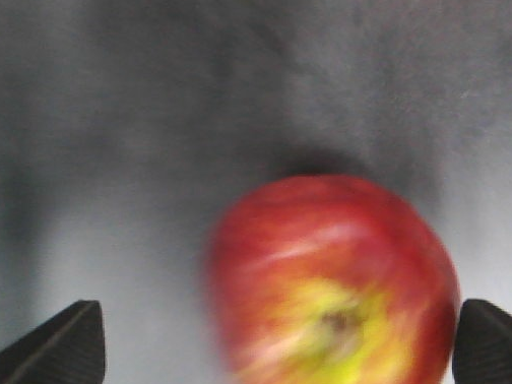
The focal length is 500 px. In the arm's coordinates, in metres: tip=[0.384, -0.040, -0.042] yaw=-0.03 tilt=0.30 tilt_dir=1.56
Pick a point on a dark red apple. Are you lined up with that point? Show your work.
Dark red apple: pixel (334, 289)
Spot straight below the gripper: (282, 338)
Error right in the image ≈ 0.012 m
Error up in the image ≈ 0.013 m
Image right, in the arm's axes = (cos(yaw), sin(yaw)) = (cos(-0.03), sin(-0.03)) = (1.000, -0.030)
Image up, in the arm's axes = (-sin(yaw), cos(yaw)) = (0.030, 1.000)
Move = error right × image right + error up × image up = 0.012 × (1.000, -0.030) + 0.013 × (0.030, 1.000) = (0.012, 0.013) m
Target = tip + move = (0.384, -0.040) + (0.012, 0.013) = (0.396, -0.027) m
Distance to move = √(0.012² + 0.013²) = 0.018 m
Lined up (within 0.02 m)? 0.018 < 0.02, so yes
